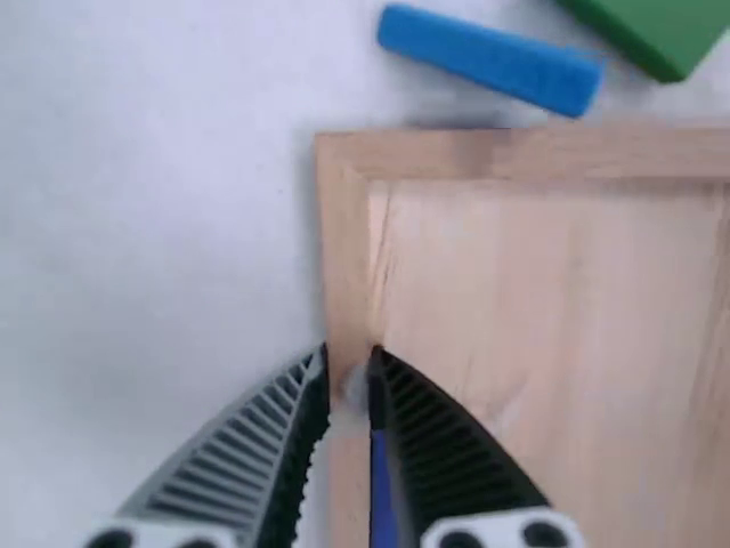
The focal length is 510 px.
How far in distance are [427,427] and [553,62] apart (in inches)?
2.63

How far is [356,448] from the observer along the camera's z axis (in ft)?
0.40

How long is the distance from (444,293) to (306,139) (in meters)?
0.04

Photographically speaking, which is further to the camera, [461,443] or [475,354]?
[475,354]

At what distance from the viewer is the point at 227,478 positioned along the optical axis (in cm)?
8.6

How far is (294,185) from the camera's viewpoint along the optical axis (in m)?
0.11

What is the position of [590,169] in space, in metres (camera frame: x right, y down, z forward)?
(0.045, -0.021, 0.103)

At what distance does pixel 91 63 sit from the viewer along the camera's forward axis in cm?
10.7

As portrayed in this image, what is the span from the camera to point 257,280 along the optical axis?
11.9 centimetres

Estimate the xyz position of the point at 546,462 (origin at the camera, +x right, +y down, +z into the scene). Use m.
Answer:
(0.045, 0.046, 0.128)

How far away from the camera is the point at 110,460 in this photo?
0.13 metres

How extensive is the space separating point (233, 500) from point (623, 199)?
3.80 inches

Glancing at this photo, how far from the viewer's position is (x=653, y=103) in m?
0.11

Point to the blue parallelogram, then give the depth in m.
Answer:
(491, 59), 0.088 m

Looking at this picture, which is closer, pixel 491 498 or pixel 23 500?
pixel 491 498

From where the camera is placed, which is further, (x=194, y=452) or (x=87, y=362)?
(x=87, y=362)

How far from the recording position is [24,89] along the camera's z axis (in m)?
0.11

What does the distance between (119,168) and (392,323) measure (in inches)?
2.73

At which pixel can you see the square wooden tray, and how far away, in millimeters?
(343, 228), 109 millimeters
